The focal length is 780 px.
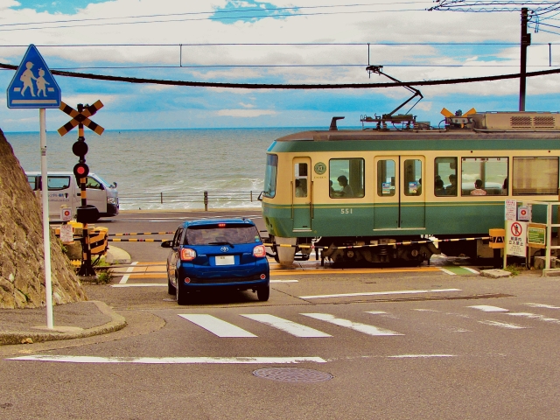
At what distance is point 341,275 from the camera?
63.0ft

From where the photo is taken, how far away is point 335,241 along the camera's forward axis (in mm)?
20312

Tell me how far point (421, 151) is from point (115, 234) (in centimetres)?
1265

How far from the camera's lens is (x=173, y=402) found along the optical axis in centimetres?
639

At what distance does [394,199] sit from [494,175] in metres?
2.84

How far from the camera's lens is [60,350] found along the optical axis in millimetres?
8453

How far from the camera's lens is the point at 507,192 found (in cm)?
2052

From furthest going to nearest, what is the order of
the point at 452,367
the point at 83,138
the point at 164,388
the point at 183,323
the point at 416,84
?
the point at 416,84
the point at 83,138
the point at 183,323
the point at 452,367
the point at 164,388

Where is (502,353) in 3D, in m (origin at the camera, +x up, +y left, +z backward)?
(-1.63, -2.54, -8.90)

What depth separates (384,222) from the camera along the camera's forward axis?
20.0 m

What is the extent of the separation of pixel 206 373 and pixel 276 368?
0.77 metres

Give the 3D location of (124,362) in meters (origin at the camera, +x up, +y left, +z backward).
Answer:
(-1.55, 1.57, -7.91)

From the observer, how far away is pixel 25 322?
9.61 metres

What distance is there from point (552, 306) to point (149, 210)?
30.5 meters

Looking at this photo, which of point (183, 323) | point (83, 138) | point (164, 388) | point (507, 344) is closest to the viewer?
point (164, 388)

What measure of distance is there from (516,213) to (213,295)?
779 cm

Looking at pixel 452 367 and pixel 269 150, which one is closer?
pixel 452 367

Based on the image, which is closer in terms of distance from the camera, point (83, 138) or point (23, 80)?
point (23, 80)

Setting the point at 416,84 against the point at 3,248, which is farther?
the point at 416,84

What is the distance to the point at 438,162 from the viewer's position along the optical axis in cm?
2017

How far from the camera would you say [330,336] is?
10.0 metres

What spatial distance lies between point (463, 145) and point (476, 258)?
3.63 metres

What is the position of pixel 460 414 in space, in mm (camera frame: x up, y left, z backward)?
(-1635, -1446, -6250)
